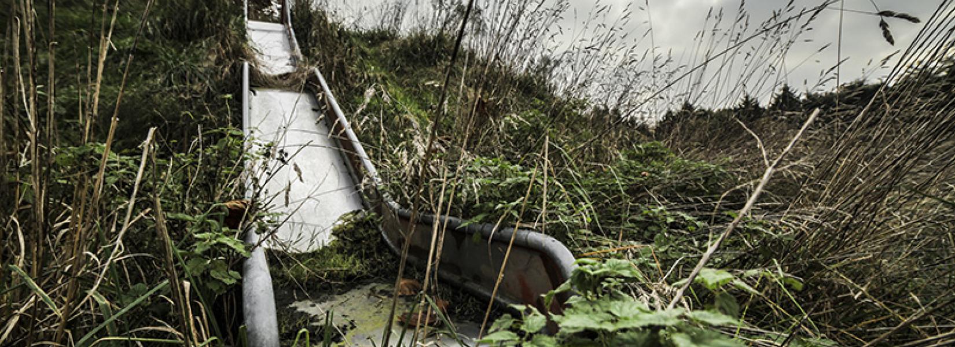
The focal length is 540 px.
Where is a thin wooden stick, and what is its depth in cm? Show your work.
Location: (741, 214)
Endpoints: (668, 307), (818, 109)
Apparent span = √((818 − 668)² + (307 − 109)²) = 248 px
Actual span ≈ 65.0 cm
Distance = focal length × actual span ÷ apparent span = 540 × 65.0 ÷ 248 = 141.5 cm
